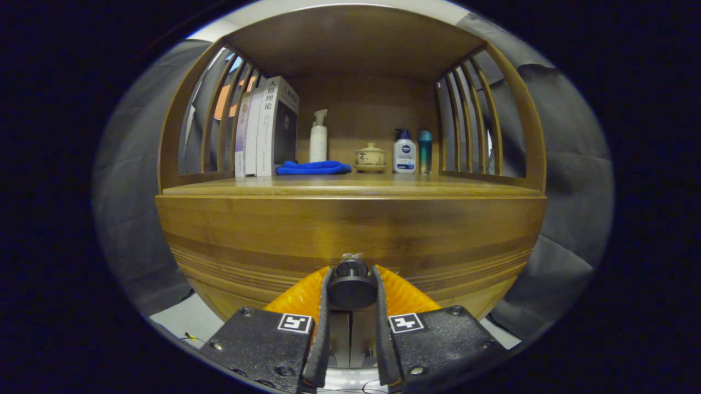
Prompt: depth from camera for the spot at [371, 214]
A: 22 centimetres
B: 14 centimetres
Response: B

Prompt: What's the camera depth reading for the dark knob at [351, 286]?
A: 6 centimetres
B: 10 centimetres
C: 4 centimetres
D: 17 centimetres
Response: B

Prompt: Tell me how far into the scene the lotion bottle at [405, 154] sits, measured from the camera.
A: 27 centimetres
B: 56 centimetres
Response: B

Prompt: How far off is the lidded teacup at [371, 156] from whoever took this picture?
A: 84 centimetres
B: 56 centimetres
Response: B

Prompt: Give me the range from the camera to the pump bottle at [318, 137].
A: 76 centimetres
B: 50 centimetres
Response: B

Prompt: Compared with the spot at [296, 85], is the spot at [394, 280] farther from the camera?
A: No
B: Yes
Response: A

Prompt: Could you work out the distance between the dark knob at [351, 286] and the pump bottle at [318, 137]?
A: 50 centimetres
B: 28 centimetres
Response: A

